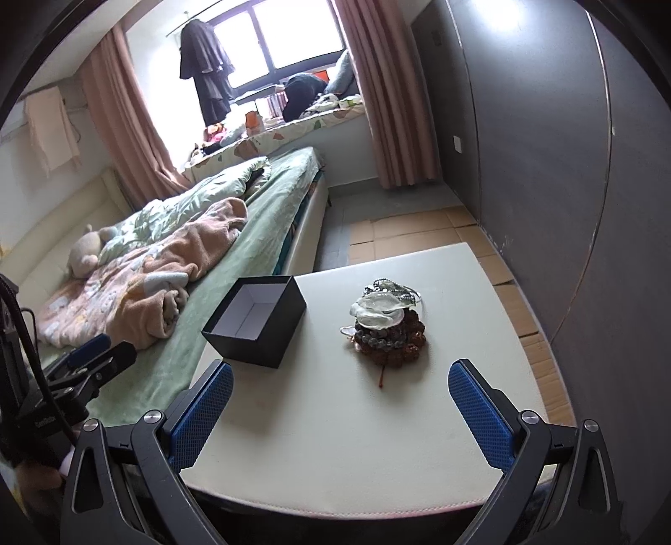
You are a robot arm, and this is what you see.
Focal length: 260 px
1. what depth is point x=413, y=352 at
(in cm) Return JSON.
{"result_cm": 26.2}
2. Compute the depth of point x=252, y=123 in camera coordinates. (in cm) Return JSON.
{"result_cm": 157.1}
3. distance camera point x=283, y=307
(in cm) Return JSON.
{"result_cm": 33.1}
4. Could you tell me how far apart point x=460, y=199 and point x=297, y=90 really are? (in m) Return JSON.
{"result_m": 1.466}
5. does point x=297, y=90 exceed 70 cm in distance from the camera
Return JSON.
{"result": true}
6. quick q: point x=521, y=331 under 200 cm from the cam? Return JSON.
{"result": true}
